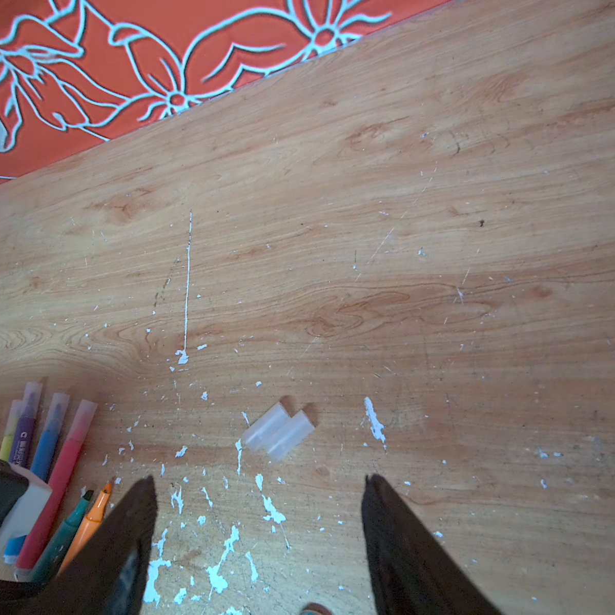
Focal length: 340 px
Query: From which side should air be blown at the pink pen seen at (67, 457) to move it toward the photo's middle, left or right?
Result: left
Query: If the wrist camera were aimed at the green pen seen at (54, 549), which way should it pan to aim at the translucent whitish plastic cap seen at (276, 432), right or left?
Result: right
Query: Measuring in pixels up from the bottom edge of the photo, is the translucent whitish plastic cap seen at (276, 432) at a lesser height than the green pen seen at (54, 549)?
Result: no
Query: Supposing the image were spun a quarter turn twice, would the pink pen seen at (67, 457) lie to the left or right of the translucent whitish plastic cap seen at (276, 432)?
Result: right
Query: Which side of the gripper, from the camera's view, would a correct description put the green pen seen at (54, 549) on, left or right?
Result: left
